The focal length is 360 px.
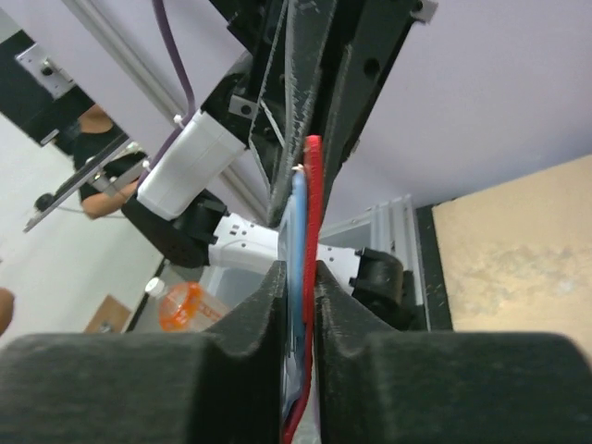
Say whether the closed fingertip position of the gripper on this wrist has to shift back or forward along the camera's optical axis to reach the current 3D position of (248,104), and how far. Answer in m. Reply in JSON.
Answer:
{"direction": "forward", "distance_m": 0.062}

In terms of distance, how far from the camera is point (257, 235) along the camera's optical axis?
48.0cm

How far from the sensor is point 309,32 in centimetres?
15.8

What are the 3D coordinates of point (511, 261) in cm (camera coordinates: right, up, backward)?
(31.2, -5.1, -53.8)

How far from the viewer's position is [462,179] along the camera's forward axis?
0.700 meters

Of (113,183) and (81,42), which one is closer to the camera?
(81,42)

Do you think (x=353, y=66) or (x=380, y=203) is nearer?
(x=353, y=66)

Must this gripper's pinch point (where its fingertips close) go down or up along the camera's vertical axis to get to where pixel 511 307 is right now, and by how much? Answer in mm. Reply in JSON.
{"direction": "down", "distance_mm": 94}

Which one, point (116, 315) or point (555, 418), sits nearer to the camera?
point (555, 418)

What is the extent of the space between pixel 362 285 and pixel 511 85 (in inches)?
16.08

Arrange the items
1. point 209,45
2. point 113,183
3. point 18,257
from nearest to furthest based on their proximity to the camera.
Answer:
point 209,45
point 113,183
point 18,257

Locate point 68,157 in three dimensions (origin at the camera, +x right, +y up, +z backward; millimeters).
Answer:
(-1724, 511, -2654)

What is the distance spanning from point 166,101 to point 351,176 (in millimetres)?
377

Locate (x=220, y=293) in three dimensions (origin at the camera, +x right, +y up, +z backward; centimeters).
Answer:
(-20.0, -16.4, -89.0)

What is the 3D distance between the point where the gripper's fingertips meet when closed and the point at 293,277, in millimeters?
38

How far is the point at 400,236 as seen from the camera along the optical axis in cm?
69.7

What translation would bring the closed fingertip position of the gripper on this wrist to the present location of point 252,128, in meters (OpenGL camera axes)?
(-0.026, 0.071, -0.053)

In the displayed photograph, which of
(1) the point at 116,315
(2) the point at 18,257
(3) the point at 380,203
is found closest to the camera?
(3) the point at 380,203

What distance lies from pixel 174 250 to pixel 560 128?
0.642 metres

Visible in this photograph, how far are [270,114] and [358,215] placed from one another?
63.2cm

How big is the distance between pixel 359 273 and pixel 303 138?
34.2 centimetres

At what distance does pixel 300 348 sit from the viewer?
10.9 cm

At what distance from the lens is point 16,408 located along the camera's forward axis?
0.100 feet

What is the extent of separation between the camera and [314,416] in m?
0.537

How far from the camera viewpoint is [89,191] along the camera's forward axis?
1128mm

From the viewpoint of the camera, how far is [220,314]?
72.7cm

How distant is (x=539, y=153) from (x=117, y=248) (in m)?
2.832
